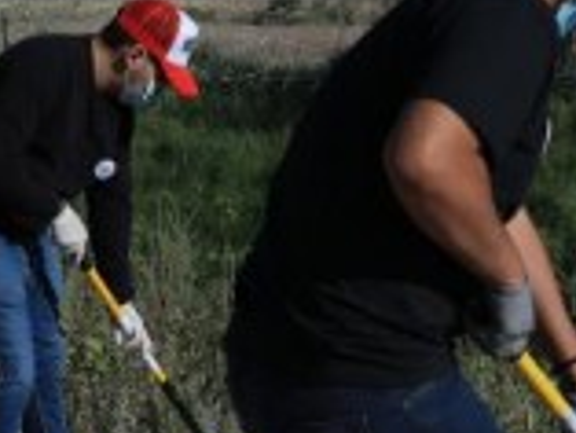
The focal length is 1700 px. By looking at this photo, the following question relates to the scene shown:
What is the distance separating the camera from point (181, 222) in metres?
12.2

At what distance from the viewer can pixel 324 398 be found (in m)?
2.82

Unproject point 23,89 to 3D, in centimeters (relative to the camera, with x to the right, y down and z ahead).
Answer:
(-74, -36, 475)

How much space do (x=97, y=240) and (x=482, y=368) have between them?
2.87m

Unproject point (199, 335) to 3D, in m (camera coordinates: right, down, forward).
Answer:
(-0.43, 0.58, 8.38)

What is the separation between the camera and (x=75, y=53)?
189 inches

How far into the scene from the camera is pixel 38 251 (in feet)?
17.2

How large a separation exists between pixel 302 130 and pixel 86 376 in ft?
14.9

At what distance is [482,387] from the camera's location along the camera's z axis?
7524mm

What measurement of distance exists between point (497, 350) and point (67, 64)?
2.26 m

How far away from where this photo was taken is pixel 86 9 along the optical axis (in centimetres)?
2550

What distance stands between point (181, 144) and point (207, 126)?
410mm

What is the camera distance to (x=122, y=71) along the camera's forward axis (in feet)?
15.7

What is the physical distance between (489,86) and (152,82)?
7.67 feet

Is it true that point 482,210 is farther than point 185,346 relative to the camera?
No

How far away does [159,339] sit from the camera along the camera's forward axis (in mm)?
8239

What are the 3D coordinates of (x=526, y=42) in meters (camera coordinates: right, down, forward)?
(0.35, -0.26, 2.66)

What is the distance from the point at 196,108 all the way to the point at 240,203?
1.99m

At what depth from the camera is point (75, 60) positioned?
15.8 ft
